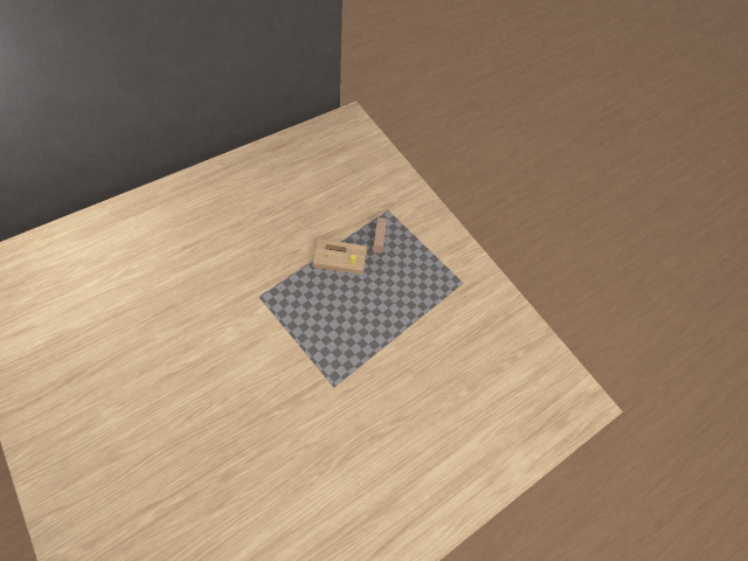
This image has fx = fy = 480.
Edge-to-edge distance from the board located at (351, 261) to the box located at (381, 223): 1.4 cm
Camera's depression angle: 61 degrees
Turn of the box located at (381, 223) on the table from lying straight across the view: 83 degrees
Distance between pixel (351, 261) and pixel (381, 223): 11.9 cm
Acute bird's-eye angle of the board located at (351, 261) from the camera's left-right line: 8 degrees
